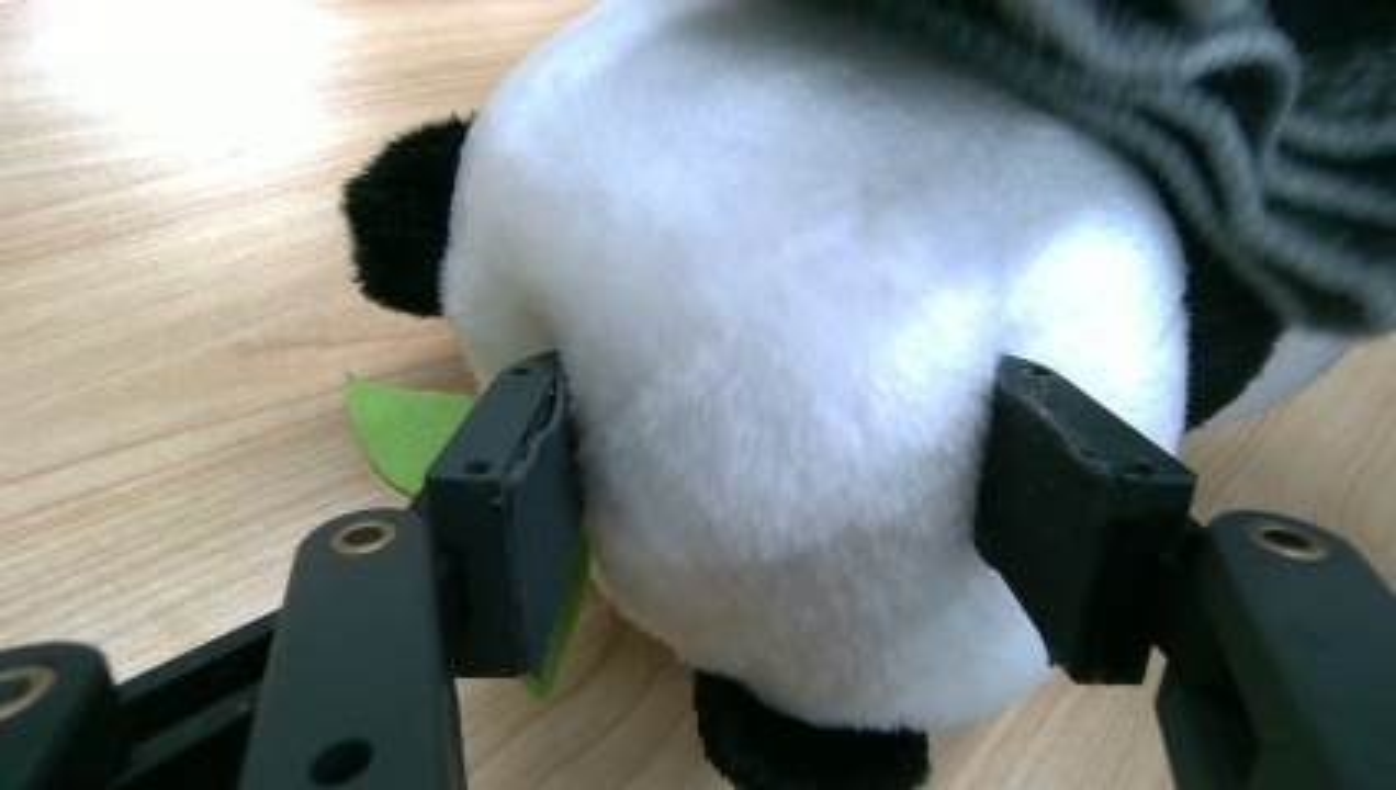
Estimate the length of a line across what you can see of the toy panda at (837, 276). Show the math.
Actual span ≈ 9.0 cm
Endpoints: (592, 546), (1005, 93)
Span in pixels = sqrt((1005 - 592)^2 + (546 - 93)^2) = 613 px
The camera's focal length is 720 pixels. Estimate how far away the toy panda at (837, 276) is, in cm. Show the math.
Distance = focal length * actual span / span in pixels = 720 * 9.0 / 613 = 10.6 cm
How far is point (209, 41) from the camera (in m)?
0.197
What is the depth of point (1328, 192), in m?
0.109
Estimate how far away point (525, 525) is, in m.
0.074
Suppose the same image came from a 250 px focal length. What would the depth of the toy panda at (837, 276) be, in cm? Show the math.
Distance = focal length * actual span / span in pixels = 250 * 9.0 / 613 = 3.7 cm
